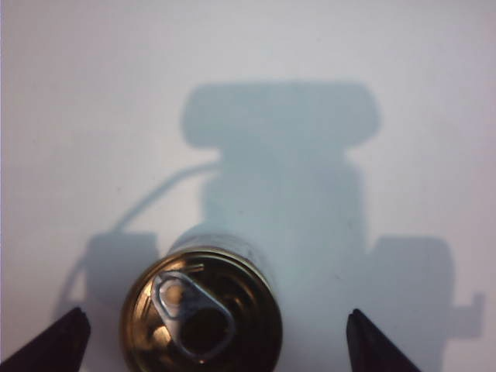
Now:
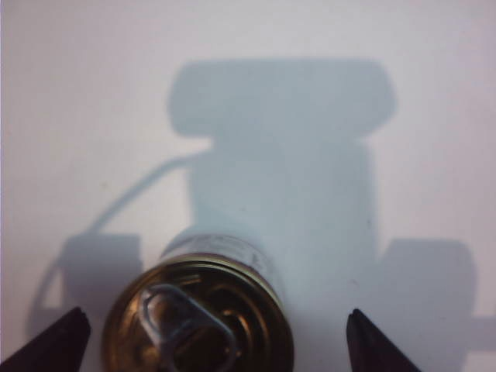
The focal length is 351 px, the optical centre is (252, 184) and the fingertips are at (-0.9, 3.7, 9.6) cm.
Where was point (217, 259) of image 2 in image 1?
[218, 250]
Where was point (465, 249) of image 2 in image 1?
[444, 245]
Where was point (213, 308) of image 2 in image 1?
[214, 293]
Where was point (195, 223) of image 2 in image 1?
[202, 223]
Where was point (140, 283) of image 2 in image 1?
[153, 270]
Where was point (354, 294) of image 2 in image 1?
[340, 288]
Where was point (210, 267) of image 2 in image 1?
[212, 258]
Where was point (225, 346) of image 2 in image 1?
[224, 325]
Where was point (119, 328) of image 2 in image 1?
[135, 310]
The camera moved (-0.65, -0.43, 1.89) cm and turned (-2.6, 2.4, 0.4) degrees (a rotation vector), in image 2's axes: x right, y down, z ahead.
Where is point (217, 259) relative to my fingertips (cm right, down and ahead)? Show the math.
Same point in image 1: (218, 250)
Lens distortion: small
With the camera's turn undone = (218, 250) rotated by (2.6, -2.4, -0.4) degrees = (204, 234)
Parallax in y = 234 − 259 = -25 px
Pixels from centre = 234 − 184 = 50 px
Depth = (focal length × move down − pixels from centre × move ahead) / parallax = (351 × (-0.43) − 50 × 1.89) / (-25) = (-150.93 − 94.5) / (-25) = -245.43 / (-25) = 9.8 cm
Right of the camera = (x − centre x) × depth / focal length = (217 − 252) × 9.8 / 351 = -1.0 cm
Down from the camera = (y − centre y) × depth / focal length = (259 − 184) × 9.8 / 351 = 2.1 cm
Offset = (right, down, depth) − fingertips = (-1.0, 2.1, 9.8) − (-0.9, 3.7, 9.6) = (-0.1, -1.6, 0.2) cm
Between the fingers? maybe
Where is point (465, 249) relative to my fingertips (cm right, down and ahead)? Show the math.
Same point in image 1: (444, 245)
Lens distortion: small
With the camera's turn undone = (444, 245) rotated by (2.6, -2.4, -0.4) degrees = (424, 226)
Parallax in x = 424 − 465 = -41 px
Pixels from centre = 424 − 252 = 172 px
Depth = (focal length × move right − pixels from centre × move ahead) / parallax = (351 × (-0.65) − 172 × 1.89) / (-41) = (-228.15 − 325.08) / (-41) = -553.23 / (-41) = 13.5 cm
Right of the camera = (x − centre x) × depth / focal length = (465 − 252) × 13.5 / 351 = 8.2 cm
Down from the camera = (y − centre y) × depth / focal length = (249 − 184) × 13.5 / 351 = 2.5 cm
Offset = (right, down, depth) − fingertips = (8.2, 2.5, 13.5) − (-0.9, 3.7, 9.6) = (9.1, -1.2, 3.9) cm
Between the fingers? no
